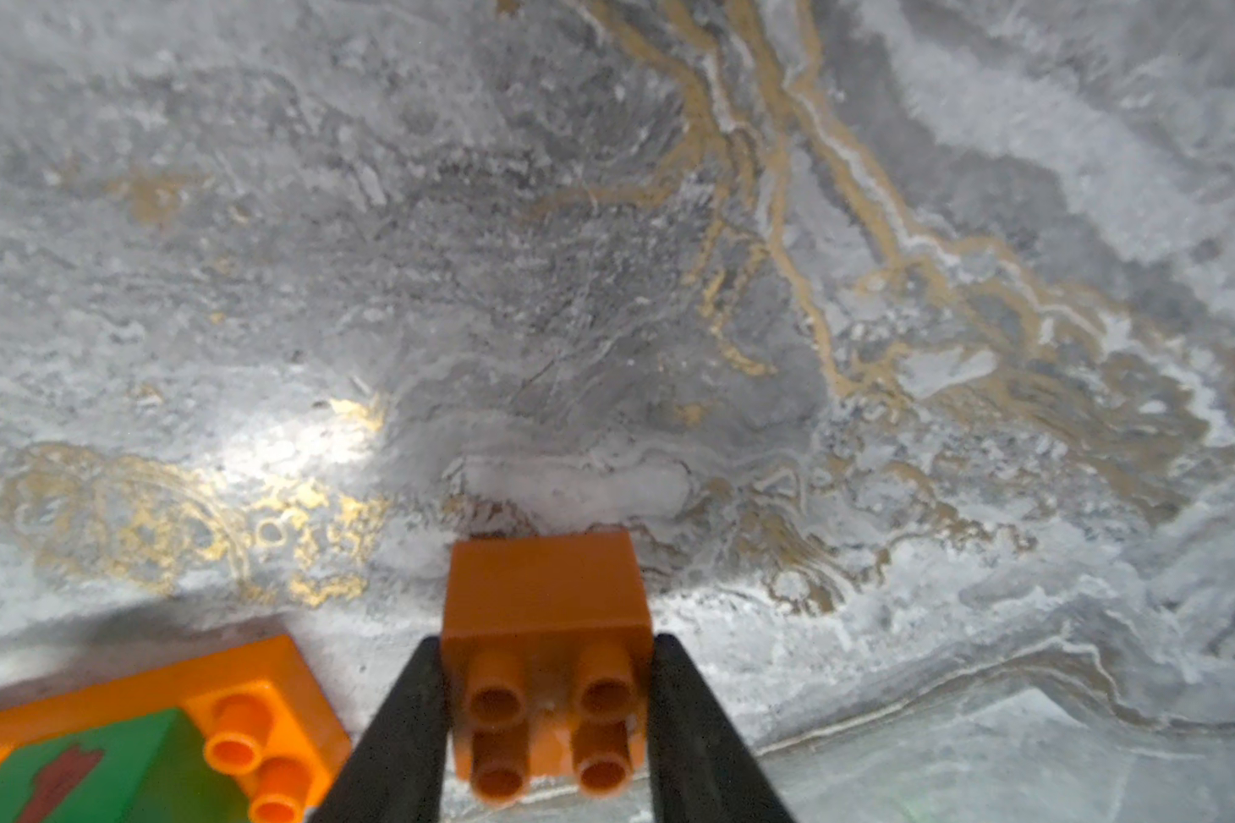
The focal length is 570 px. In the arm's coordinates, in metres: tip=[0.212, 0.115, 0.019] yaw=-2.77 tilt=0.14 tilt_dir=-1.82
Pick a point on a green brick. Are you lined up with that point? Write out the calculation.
Green brick: at (142, 803)
Spot straight below the gripper: (558, 670)
Error right in the image ~ -0.064 m
Error up in the image ~ -0.010 m
Image right, in the arm's axes = (cos(yaw), sin(yaw)) = (cos(-2.77), sin(-2.77)) = (-0.932, -0.363)
Image up, in the arm's axes = (-sin(yaw), cos(yaw)) = (0.363, -0.932)
Move = error right * image right + error up * image up = -0.064 * (-0.932, -0.363) + (-0.010) * (0.363, -0.932) = (0.056, 0.033) m
New position = tip + move = (0.212, 0.115) + (0.056, 0.033) = (0.268, 0.148) m
Distance to move = sqrt(0.056**2 + 0.033**2) = 0.065 m
Lined up (within 0.02 m)? 0.065 >= 0.02, so no
